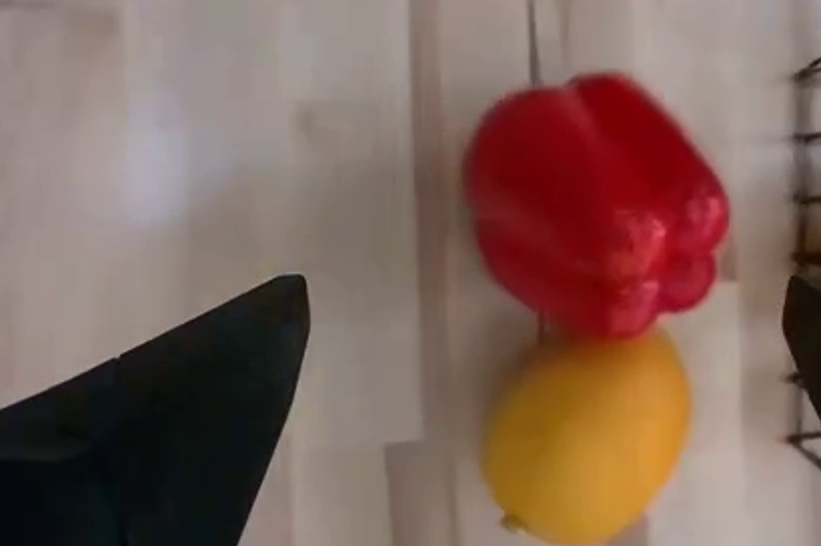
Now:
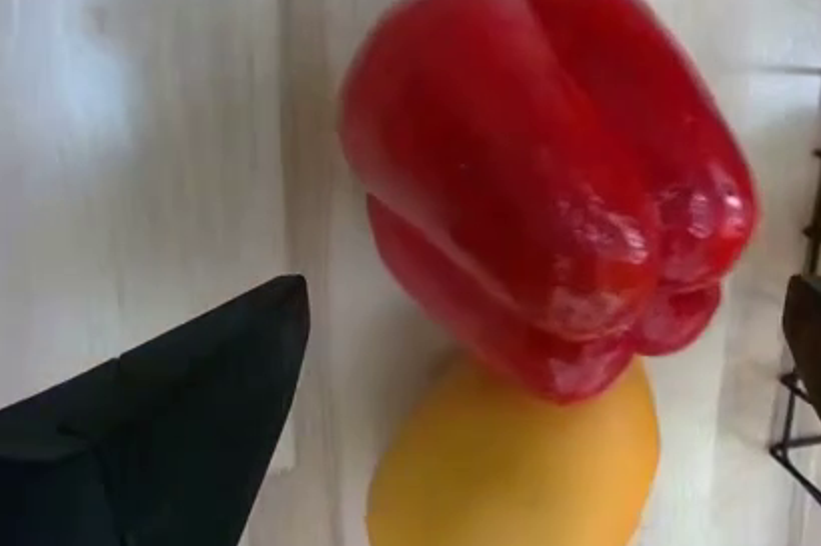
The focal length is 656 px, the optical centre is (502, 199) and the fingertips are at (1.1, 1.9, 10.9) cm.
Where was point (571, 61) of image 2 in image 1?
[606, 128]
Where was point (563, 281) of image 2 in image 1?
[615, 248]
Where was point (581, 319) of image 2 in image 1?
[626, 269]
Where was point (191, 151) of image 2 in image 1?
[358, 208]
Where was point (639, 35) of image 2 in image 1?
[647, 110]
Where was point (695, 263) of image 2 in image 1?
[695, 239]
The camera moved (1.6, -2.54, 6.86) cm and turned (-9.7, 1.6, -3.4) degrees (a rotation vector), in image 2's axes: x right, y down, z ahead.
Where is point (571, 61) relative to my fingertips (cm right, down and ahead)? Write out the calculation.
In image 1: (606, 128)
Lens distortion: small
With the camera's turn undone = (606, 128) rotated by (9.7, -1.6, 3.4) degrees = (598, 19)
Disparity in y = 19 - 61 = -42 px
Pixels from centre = 19 - 199 = -180 px
Depth = (focal length * move down - pixels from centre * move ahead) / disparity = (656 * (-2.54) - (-180) * 6.86) / (-42) = (-1666.24 - (-1234.8)) / (-42) = -431.44 / (-42) = 10.3 cm
Right of the camera = (x - centre x) * depth / focal length = (571 - 502) * 10.3 / 656 = 1.1 cm
Down from the camera = (y - centre y) * depth / focal length = (61 - 199) * 10.3 / 656 = -2.2 cm
From the fingertips = (right, down, depth) - fingertips = (1.1, -2.2, 10.3) - (1.1, 1.9, 10.9) = (0.0, -4.1, -0.6) cm
Would closing now pinch that exact spot? no
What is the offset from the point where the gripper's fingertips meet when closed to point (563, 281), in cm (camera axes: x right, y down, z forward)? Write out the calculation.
In image 1: (615, 248)
Lens distortion: small
With the camera's turn undone = (615, 248) rotated by (9.7, -1.6, 3.4) degrees = (596, 143)
Disparity in y = 143 - 281 = -138 px
Pixels from centre = 143 - 199 = -56 px
Depth = (focal length * move down - pixels from centre * move ahead) / disparity = (656 * (-2.54) - (-56) * 6.86) / (-138) = (-1666.24 - (-384.16)) / (-138) = -1282.08 / (-138) = 9.3 cm
Right of the camera = (x - centre x) * depth / focal length = (563 - 502) * 9.3 / 656 = 0.9 cm
Down from the camera = (y - centre y) * depth / focal length = (281 - 199) * 9.3 / 656 = 1.2 cm
From the fingertips = (right, down, depth) - fingertips = (0.9, 1.2, 9.3) - (1.1, 1.9, 10.9) = (-0.2, -0.7, -1.6) cm
Would closing now pinch that exact spot? maybe
